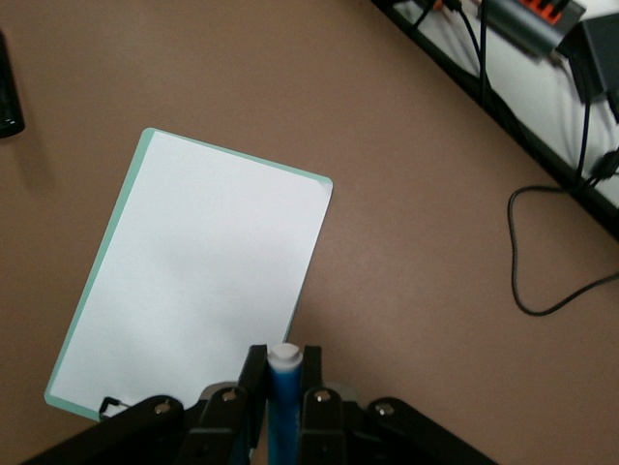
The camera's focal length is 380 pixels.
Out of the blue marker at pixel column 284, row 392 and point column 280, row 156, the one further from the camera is point column 280, row 156.
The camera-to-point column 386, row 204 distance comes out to 39.4 centimeters.
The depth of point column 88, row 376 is 38.2 centimeters.
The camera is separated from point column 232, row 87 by 42.0 centimeters.
